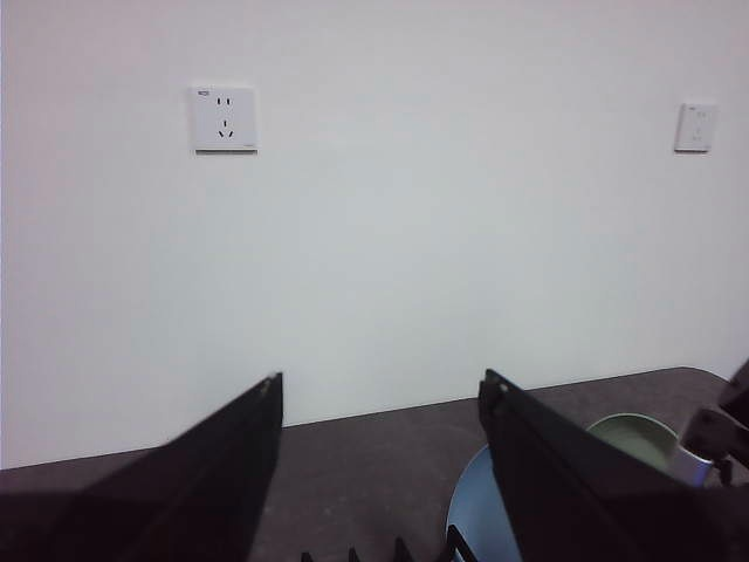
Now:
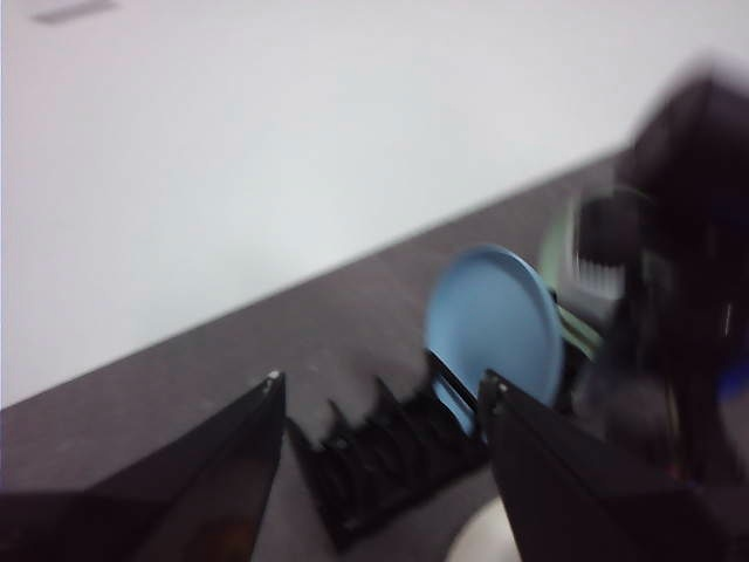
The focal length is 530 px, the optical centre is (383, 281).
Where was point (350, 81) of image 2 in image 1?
[420, 260]
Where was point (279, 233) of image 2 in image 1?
[322, 372]
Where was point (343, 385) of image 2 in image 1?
[355, 538]
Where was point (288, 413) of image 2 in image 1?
[297, 554]
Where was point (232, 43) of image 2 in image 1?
[336, 211]
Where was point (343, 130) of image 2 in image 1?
[404, 297]
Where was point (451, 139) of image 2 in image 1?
[492, 327]
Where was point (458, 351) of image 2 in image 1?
[478, 531]
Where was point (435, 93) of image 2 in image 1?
[488, 286]
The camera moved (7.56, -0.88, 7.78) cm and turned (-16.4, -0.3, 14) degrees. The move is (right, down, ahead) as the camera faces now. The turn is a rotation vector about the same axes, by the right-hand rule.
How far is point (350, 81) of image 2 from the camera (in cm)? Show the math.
Match in image 1: (420, 260)
Lens distortion: small
Without the rotation = (420, 260) rotated by (16.4, 0.3, -14) degrees = (399, 94)
Parallax in x = 399 - 350 = 49 px
Pixels from centre = 399 - 383 = 16 px
Depth = (focal length * move right - pixels from centre * move ahead) / parallax = (530 * 7.56 - 16 * 7.78) / 49 = (4006.8 - 124.48) / 49 = 3882.32 / 49 = 79.2 cm
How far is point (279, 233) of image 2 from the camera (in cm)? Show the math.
Match in image 1: (322, 372)
Lens distortion: small
Without the rotation = (322, 372) rotated by (16.4, 0.3, -14) degrees = (331, 232)
Parallax in x = 331 - 279 = 52 px
Pixels from centre = 331 - 383 = -52 px
Depth = (focal length * move right - pixels from centre * move ahead) / parallax = (530 * 7.56 - (-52) * 7.78) / 52 = (4006.8 - (-404.56)) / 52 = 4411.36 / 52 = 84.8 cm
